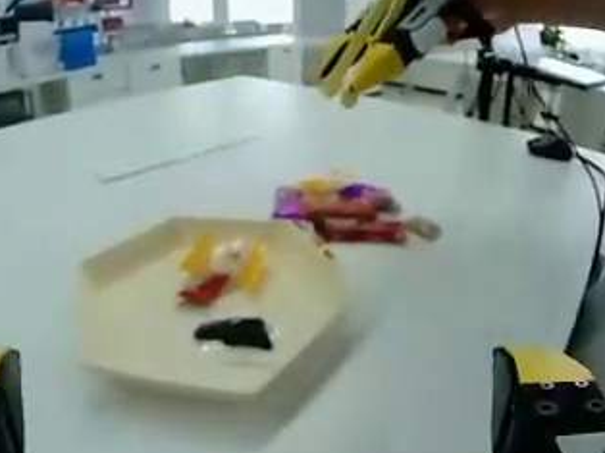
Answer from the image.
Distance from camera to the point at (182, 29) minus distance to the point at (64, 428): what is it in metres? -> about 3.80 m
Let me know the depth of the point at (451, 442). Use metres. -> about 0.21 m
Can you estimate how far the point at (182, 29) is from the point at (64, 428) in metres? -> about 4.60 m
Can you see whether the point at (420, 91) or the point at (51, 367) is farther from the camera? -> the point at (420, 91)
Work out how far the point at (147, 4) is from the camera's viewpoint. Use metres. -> about 5.16 m
